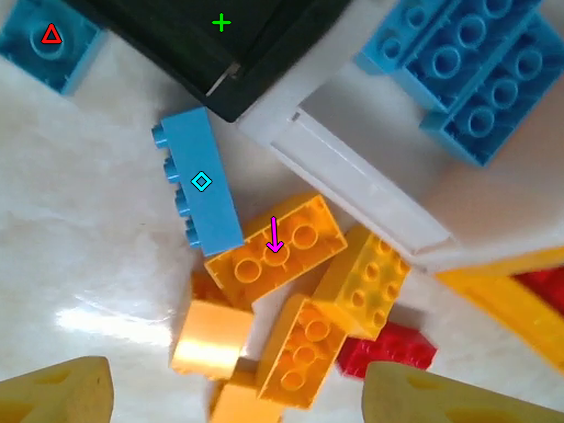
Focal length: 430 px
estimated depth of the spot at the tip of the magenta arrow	21.2 cm
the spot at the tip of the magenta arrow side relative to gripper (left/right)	right
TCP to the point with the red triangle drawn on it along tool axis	11.8 cm
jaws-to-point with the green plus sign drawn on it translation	0.8 cm left, then 6.8 cm up, then 14.3 cm forward
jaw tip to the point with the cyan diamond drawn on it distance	10.5 cm
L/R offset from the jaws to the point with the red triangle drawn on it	7.6 cm left
